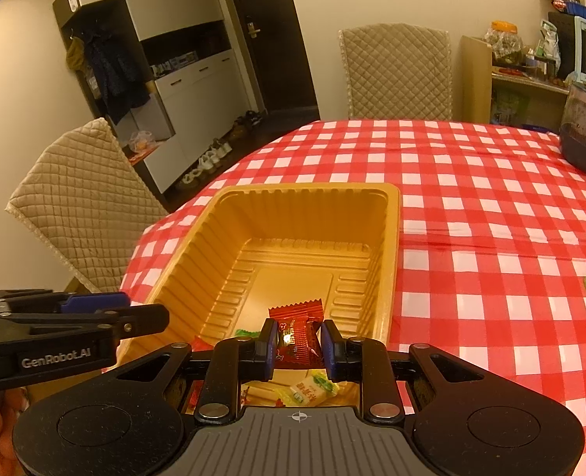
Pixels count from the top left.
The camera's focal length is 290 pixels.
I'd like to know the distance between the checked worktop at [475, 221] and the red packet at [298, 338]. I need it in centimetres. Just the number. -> 29.4
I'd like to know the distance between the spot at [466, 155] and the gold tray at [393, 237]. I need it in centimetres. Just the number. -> 30.9
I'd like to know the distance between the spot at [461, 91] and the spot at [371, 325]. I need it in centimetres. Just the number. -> 133.0
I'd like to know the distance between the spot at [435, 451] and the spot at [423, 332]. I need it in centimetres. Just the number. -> 21.7
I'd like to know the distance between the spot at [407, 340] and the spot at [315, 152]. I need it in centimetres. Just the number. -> 38.0
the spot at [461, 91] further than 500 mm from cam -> yep
